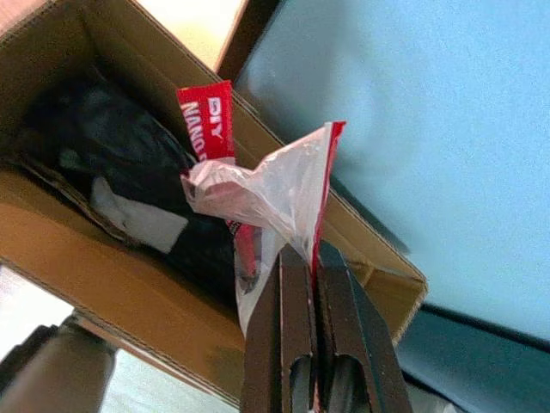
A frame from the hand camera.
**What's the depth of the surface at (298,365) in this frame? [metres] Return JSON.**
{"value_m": 0.065}

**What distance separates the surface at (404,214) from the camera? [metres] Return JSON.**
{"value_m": 0.329}

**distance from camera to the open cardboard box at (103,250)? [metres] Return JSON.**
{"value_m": 0.333}

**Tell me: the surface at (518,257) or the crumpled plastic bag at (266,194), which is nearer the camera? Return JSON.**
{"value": "crumpled plastic bag at (266,194)"}

